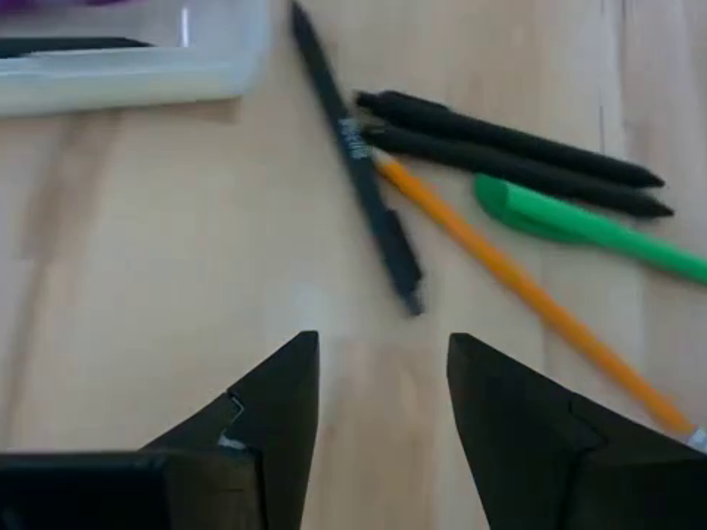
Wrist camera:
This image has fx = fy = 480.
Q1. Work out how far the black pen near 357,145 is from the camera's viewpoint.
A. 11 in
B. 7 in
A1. B. 7 in

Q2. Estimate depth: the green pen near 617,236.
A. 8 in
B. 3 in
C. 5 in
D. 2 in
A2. A. 8 in

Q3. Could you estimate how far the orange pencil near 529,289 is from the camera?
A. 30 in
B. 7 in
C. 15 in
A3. B. 7 in

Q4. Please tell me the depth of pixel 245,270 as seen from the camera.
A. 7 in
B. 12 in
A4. A. 7 in

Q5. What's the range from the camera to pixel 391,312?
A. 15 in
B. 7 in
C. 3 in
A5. B. 7 in

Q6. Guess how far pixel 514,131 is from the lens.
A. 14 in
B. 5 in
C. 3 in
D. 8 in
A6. D. 8 in

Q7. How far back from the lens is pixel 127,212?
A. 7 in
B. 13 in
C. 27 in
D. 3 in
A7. A. 7 in

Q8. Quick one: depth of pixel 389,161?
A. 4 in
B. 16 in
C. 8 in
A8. C. 8 in

